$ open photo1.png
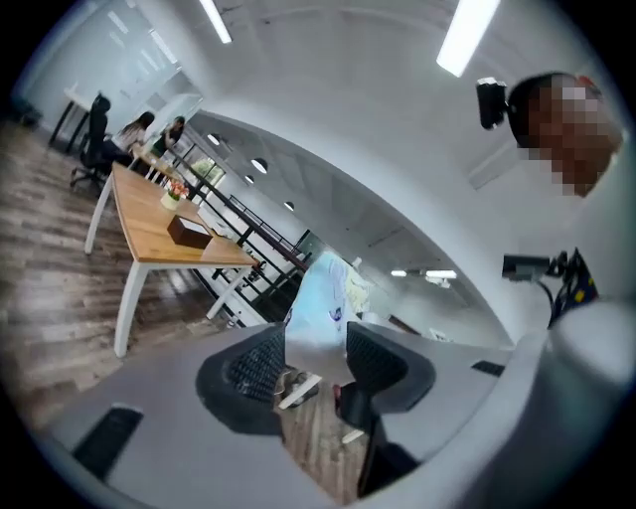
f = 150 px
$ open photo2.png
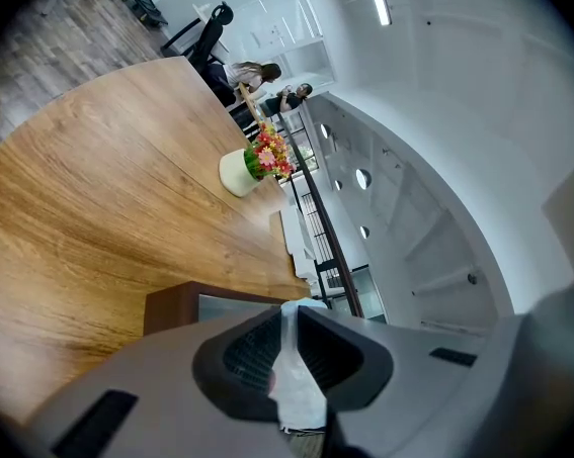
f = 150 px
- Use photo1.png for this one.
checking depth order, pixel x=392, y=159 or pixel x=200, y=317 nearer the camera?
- Pixel x=200, y=317
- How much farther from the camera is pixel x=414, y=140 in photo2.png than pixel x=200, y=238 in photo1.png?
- 62 centimetres
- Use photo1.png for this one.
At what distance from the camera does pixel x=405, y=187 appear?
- 161 centimetres
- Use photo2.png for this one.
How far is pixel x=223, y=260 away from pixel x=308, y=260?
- 51 centimetres
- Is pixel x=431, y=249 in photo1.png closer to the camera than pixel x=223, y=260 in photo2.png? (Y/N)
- N
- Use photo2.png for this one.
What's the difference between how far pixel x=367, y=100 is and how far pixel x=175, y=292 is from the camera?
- 181 centimetres
